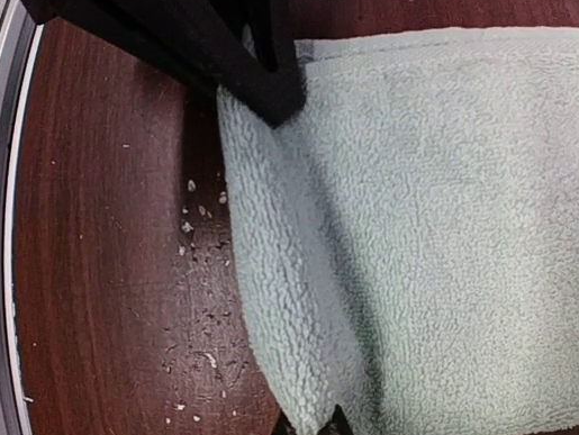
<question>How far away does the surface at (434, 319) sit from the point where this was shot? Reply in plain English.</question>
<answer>From the viewpoint of this photo, the surface at (434, 319) is 10.2 cm away.</answer>
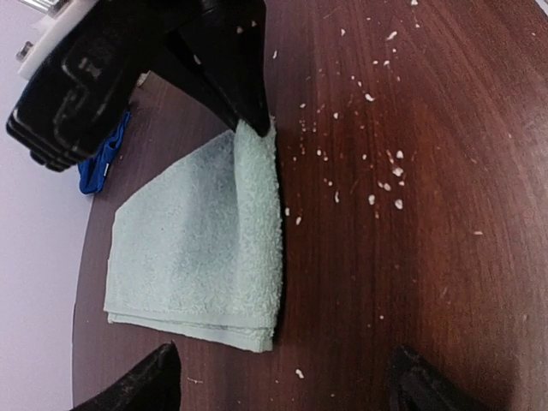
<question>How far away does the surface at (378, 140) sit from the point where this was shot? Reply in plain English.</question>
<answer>From the viewpoint of this photo, the surface at (378, 140) is 12.9 cm away.</answer>
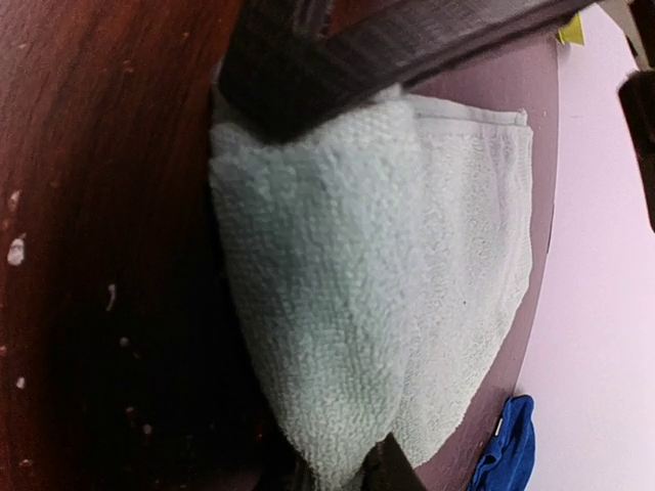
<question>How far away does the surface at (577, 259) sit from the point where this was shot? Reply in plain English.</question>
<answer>From the viewpoint of this photo, the surface at (577, 259) is 44.8 cm away.</answer>
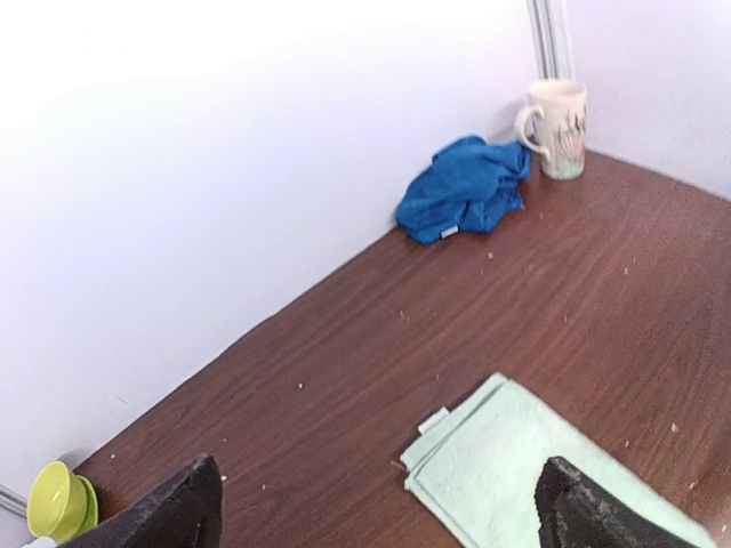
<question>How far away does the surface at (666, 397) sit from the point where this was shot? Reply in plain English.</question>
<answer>From the viewpoint of this photo, the surface at (666, 397) is 27.4 cm away.</answer>
